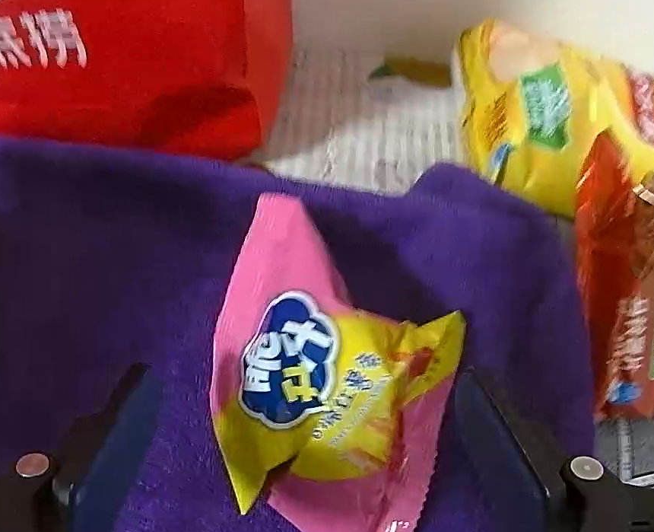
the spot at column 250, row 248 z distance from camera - 6 inches
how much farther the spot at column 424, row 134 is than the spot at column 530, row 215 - 3 inches
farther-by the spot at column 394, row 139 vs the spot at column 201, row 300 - 2 inches
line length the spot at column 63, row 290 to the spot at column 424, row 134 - 8 inches
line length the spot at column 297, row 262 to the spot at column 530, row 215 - 4 inches
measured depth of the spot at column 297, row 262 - 6 inches
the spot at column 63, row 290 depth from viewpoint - 7 inches
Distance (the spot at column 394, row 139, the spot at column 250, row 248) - 5 inches
